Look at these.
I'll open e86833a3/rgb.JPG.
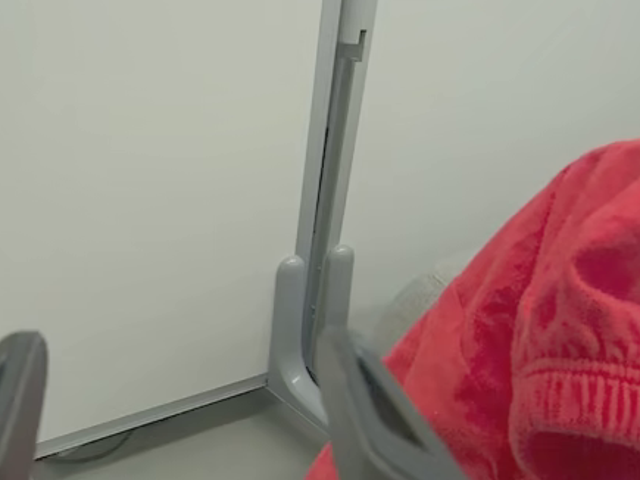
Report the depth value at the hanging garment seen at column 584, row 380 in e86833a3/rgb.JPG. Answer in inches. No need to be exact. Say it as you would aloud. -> Six inches
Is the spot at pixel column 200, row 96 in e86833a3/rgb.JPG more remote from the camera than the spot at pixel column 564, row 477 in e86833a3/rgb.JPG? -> Yes
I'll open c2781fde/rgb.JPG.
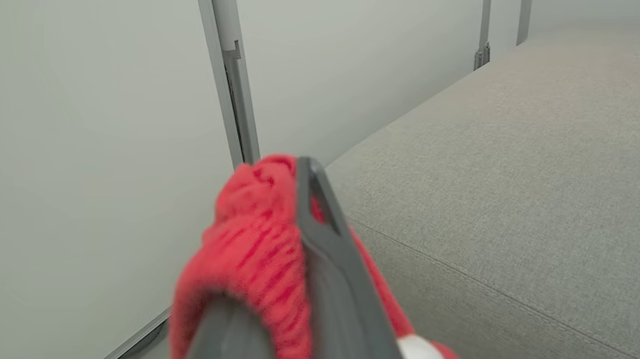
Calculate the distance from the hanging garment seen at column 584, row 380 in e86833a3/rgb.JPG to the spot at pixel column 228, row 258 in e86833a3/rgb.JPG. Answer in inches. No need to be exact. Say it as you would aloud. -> Twenty-seven inches
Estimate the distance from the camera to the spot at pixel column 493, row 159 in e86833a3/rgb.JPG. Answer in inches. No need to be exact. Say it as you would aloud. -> Forty-one inches
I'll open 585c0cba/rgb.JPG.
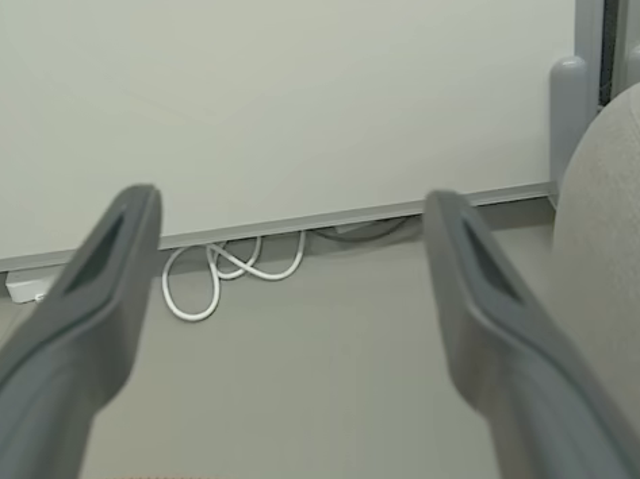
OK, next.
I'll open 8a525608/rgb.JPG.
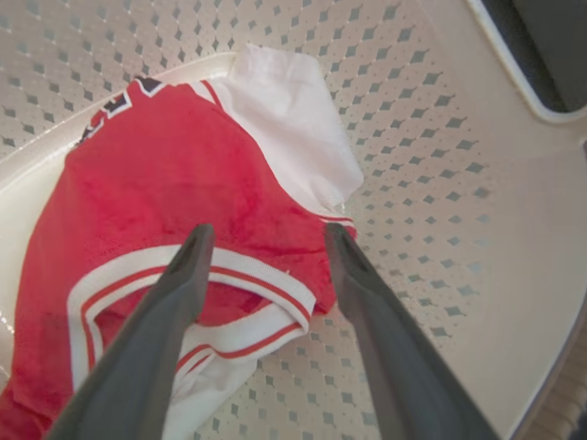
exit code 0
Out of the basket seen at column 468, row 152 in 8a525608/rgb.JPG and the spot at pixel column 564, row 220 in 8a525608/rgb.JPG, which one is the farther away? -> The basket seen at column 468, row 152 in 8a525608/rgb.JPG
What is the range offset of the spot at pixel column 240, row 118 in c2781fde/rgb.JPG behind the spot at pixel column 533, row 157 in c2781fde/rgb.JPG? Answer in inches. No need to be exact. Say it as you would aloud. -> Nine inches
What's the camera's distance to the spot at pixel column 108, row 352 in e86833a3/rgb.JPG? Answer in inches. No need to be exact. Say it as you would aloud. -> Thirty inches
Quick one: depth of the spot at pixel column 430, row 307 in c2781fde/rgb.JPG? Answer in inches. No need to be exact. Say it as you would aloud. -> Eighteen inches
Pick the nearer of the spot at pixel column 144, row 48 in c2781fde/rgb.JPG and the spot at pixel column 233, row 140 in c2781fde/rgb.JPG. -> The spot at pixel column 144, row 48 in c2781fde/rgb.JPG
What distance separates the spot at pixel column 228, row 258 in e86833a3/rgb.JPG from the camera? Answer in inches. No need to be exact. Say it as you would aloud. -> Thirty-two inches
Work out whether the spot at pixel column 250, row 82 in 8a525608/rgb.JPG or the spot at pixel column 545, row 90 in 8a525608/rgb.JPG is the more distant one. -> The spot at pixel column 545, row 90 in 8a525608/rgb.JPG
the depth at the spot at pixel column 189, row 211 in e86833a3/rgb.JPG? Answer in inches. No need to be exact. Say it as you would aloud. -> Thirty inches
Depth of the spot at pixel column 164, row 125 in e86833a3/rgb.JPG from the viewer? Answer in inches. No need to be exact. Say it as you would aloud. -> Twenty-eight inches
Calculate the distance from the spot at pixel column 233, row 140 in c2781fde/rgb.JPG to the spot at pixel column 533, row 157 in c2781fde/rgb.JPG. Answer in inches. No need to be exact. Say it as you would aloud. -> Twenty inches
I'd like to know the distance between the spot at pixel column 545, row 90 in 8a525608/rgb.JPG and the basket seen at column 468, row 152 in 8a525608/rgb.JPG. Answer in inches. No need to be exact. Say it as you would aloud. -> Nine inches
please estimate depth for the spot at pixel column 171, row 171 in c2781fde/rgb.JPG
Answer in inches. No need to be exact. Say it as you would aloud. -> Twenty-seven inches
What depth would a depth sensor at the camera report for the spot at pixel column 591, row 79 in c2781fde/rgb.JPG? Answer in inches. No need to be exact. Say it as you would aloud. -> Twenty-nine inches
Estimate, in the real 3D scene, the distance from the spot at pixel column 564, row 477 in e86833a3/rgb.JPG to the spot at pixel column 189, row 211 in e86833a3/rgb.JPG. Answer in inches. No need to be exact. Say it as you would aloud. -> Twenty-five inches
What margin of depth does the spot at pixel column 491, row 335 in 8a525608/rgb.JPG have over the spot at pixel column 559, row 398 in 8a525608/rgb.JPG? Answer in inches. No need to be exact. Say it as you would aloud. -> One inch
